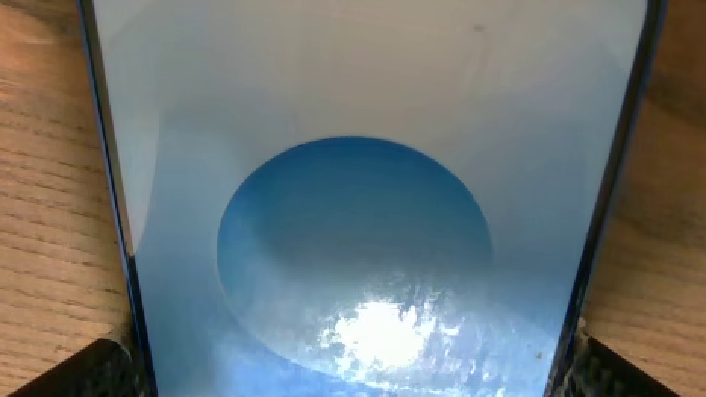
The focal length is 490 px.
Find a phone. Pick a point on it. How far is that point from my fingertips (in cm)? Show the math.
Where the fingertips would meet: pixel (352, 358), depth: about 9.5 cm
Phone: pixel (368, 75), depth: about 6.8 cm
Forward = object depth - fingertip depth = 6.8 - 9.5 = -2.7 cm
Right of the fingertips: about 0.3 cm
Down from the fingertips: about -4.9 cm
Total distance = sqrt(forward^2 + right^2 + down^2) = sqrt((-2.7)^2 + 0.3^2 + (-4.9)^2) = 5.6 cm
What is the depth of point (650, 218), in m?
0.09
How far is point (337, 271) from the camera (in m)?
0.08
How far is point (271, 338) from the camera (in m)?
0.09
